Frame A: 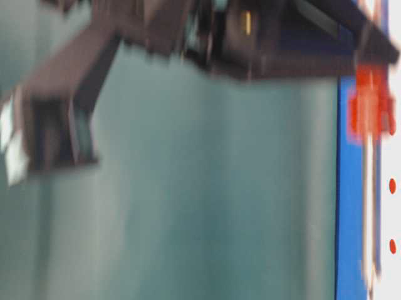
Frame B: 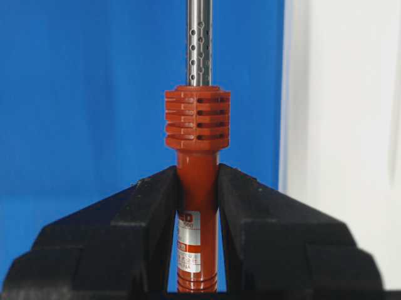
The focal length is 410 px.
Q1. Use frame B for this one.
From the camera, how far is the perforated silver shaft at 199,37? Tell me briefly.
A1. About 0.151 meters from the camera.

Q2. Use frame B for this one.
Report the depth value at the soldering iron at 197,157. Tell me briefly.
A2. Roughly 0.151 meters from the viewpoint.

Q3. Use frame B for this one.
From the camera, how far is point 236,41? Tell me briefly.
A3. Estimated at 0.277 meters.

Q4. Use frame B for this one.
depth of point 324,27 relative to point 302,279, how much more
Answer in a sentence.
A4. It's 0.212 meters farther away.

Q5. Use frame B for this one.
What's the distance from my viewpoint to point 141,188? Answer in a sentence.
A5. It's about 0.120 meters away.

